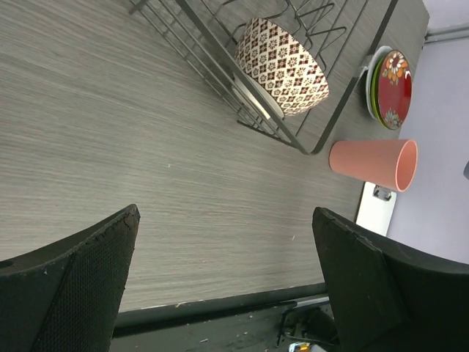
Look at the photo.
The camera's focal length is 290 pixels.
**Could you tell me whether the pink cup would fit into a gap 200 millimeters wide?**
yes

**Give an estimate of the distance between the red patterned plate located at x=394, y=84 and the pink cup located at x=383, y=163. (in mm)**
~244 millimeters

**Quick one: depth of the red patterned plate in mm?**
Approximately 600 millimeters.

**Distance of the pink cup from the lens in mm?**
Its depth is about 458 millimeters.

